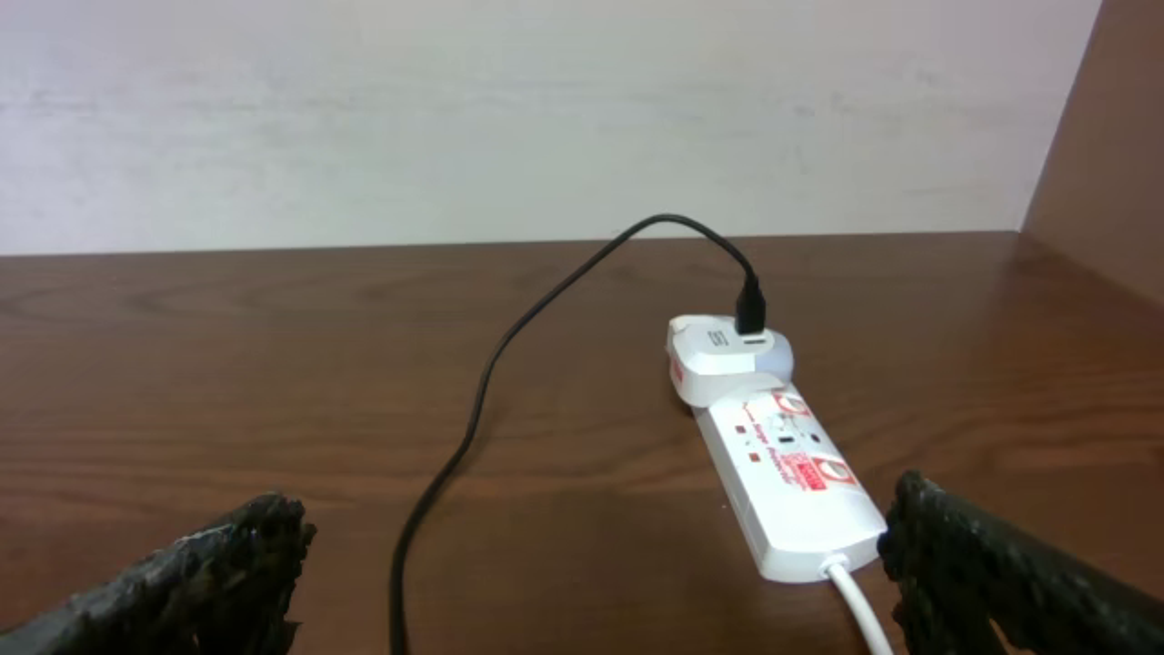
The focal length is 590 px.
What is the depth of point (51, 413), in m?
0.376
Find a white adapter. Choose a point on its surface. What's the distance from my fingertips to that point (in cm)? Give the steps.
Where the fingertips would meet: pixel (575, 541), depth: about 9.5 cm
White adapter: pixel (806, 510), depth: about 28.2 cm
Forward = object depth - fingertip depth = 28.2 - 9.5 = 18.7 cm
Right of the fingertips: about 11.0 cm
Down from the fingertips: about 5.4 cm
Total distance = sqrt(forward^2 + right^2 + down^2) = sqrt(18.7^2 + 11.0^2 + 5.4^2) = 22.4 cm
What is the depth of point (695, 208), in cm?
62.7
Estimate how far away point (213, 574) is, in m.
0.076
